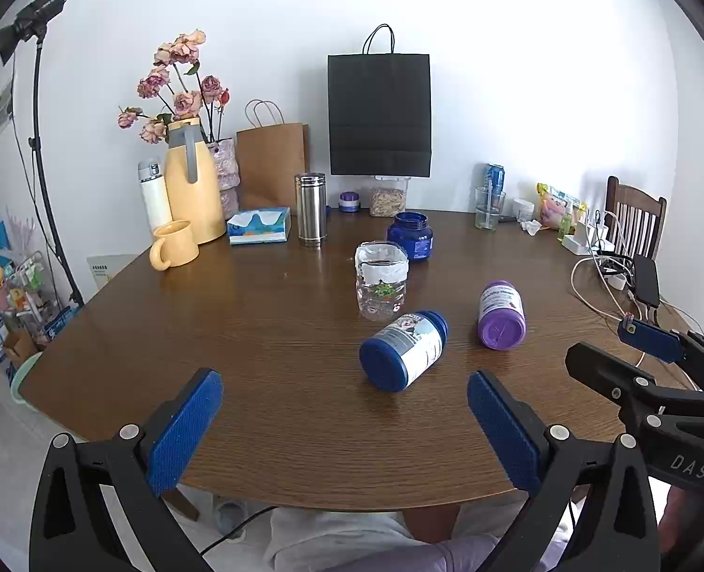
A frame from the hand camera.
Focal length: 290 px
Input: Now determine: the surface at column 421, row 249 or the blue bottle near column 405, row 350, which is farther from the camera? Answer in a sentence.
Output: Of the surface at column 421, row 249 and the blue bottle near column 405, row 350, the one farther from the camera is the surface at column 421, row 249.
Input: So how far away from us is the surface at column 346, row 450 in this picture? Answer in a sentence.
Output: The distance between the lens and the surface at column 346, row 450 is 23 centimeters.
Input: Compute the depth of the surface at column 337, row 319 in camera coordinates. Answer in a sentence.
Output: Along the camera's viewing axis, the surface at column 337, row 319 is 40 centimeters out.
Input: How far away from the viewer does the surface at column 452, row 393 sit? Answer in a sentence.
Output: The surface at column 452, row 393 appears at a camera distance of 29 centimeters.
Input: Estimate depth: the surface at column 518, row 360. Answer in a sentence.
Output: In camera coordinates, the surface at column 518, row 360 has a depth of 32 centimeters.
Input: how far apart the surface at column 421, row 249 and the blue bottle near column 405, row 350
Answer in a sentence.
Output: The real-world distance between the surface at column 421, row 249 and the blue bottle near column 405, row 350 is approximately 29 centimeters.
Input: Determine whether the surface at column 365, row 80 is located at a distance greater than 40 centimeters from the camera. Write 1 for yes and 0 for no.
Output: 1
